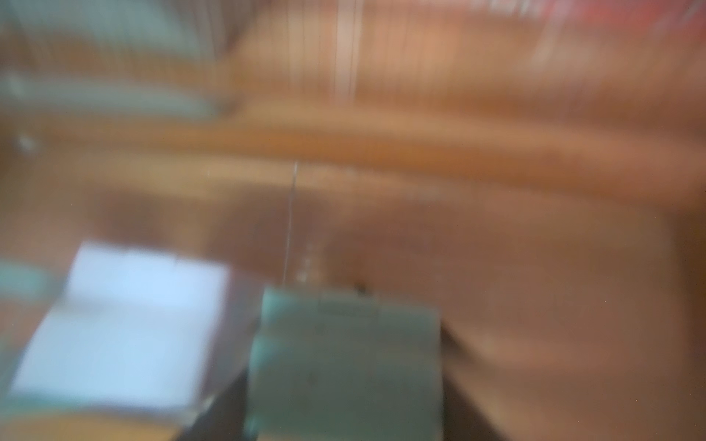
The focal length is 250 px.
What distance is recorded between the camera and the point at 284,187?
0.176m

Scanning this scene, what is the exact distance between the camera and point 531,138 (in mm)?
179

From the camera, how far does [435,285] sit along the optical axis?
0.518 feet

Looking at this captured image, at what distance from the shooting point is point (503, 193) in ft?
0.560

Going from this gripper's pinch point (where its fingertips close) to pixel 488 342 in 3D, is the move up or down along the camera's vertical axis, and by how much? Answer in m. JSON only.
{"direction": "down", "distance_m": 0.021}

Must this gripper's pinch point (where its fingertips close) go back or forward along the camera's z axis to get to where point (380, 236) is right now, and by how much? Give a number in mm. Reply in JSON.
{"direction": "forward", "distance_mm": 71}

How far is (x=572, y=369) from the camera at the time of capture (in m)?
0.145

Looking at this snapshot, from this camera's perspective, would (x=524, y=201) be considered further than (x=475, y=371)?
Yes

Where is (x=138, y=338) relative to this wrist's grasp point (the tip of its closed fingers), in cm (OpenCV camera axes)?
(-6.6, -1.4, -1.6)

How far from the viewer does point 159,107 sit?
19.4cm

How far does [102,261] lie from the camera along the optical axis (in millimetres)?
91

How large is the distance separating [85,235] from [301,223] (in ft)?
0.495

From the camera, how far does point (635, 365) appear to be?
145 millimetres

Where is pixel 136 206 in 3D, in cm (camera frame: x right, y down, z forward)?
(-14.8, -0.6, 17.5)

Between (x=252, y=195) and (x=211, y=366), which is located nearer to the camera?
(x=211, y=366)

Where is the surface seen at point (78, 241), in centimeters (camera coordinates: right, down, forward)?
(-18.5, 1.7, 17.1)

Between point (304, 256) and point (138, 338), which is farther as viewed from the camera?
point (304, 256)

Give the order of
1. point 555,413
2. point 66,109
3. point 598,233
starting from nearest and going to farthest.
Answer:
point 555,413 → point 598,233 → point 66,109

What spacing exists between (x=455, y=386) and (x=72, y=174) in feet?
0.888

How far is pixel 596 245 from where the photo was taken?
0.161 meters

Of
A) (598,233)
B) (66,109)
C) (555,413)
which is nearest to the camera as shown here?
(555,413)

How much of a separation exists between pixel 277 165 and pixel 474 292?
0.508 feet

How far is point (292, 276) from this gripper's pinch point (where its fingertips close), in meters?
0.076

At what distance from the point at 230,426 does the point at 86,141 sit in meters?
0.231

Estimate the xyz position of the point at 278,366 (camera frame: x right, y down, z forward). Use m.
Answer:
(-0.019, 0.040, 0.070)

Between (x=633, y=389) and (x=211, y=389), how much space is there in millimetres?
222

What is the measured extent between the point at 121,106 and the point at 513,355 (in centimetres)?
32.3
